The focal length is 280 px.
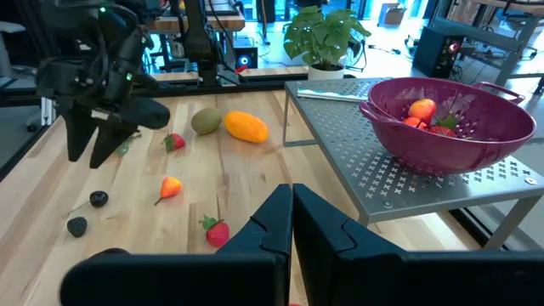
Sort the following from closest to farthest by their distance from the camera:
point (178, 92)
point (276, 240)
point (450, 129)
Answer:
point (276, 240) → point (450, 129) → point (178, 92)

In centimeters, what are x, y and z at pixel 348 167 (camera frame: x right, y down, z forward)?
(8.7, 1.8, 30.7)

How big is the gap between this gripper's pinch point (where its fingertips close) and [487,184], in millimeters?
281

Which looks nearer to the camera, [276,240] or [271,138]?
[276,240]

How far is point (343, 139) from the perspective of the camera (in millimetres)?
351

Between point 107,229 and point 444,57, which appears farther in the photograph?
point 444,57

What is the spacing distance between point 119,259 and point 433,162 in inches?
10.81

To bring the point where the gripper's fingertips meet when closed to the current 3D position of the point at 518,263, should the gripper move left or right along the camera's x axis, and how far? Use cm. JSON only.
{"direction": "right", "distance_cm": 2.0}

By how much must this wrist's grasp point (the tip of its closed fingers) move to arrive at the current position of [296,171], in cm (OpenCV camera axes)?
(3.9, 1.8, 40.3)

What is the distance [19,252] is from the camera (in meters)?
0.362

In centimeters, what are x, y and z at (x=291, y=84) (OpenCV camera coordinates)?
(3.9, -11.8, 48.8)

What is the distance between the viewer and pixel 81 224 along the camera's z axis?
38.3 cm

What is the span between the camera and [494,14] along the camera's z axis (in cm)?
314.4

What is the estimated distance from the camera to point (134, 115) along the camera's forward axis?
35.4cm

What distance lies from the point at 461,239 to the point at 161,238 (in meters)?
0.428

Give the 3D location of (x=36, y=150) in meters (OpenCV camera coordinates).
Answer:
(-0.463, -0.003, 0.546)

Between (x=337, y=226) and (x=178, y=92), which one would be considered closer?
(x=337, y=226)

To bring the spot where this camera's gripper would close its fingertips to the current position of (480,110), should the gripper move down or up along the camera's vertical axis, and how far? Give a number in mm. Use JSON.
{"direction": "up", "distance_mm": 64}

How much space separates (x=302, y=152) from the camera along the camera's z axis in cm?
55.7

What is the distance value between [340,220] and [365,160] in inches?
10.33

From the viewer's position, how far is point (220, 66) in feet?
2.669

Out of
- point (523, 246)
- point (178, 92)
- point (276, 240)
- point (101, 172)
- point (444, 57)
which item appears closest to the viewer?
point (276, 240)

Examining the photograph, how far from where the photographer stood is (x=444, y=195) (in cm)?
27.2

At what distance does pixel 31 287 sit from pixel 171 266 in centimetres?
42.4

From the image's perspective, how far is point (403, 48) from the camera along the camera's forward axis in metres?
3.790

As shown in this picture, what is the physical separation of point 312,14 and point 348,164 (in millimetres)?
490

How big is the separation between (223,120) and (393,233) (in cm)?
43.1
